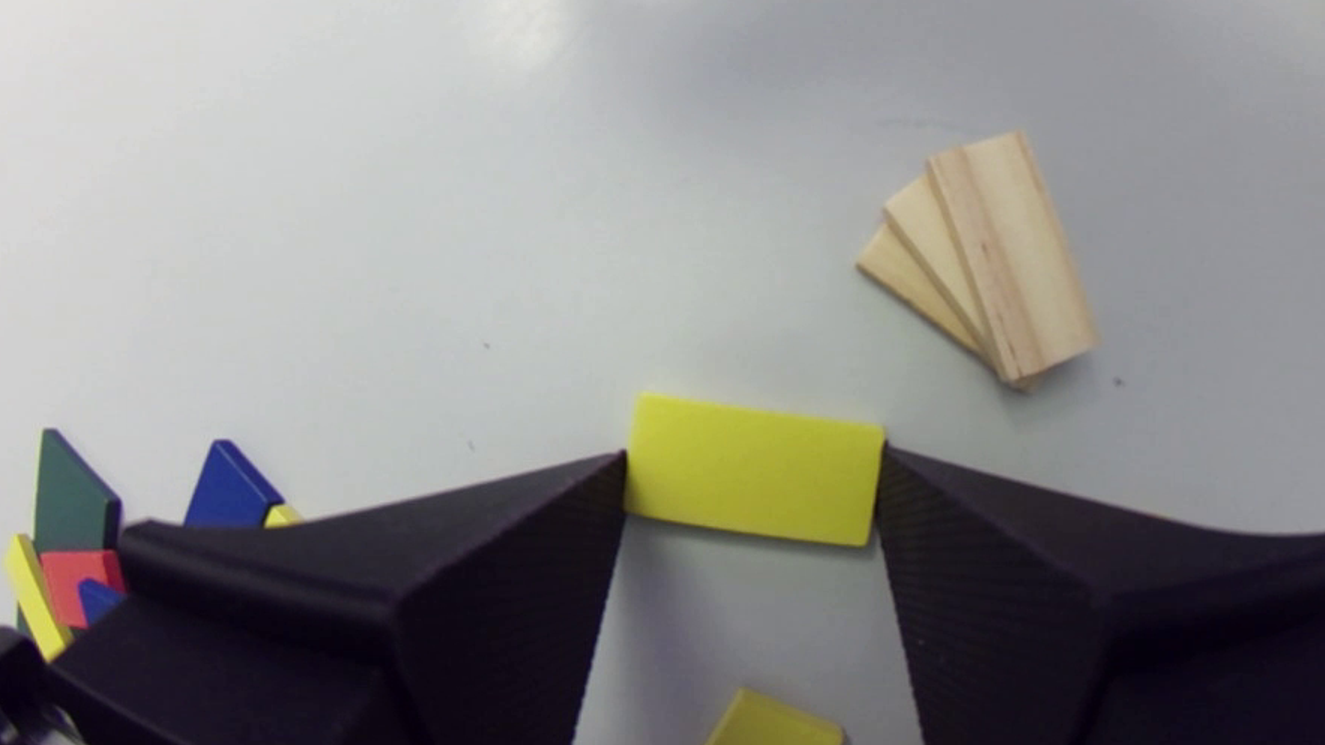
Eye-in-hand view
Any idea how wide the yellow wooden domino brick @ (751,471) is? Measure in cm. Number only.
2.1

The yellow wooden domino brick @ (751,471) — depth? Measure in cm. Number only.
11.1

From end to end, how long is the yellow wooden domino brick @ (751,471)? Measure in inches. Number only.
1.7

